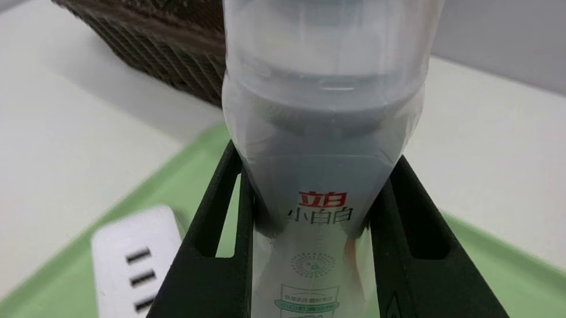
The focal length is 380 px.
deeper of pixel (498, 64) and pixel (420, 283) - pixel (498, 64)
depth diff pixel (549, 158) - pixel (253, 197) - 17 centimetres
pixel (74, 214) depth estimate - 27 centimetres
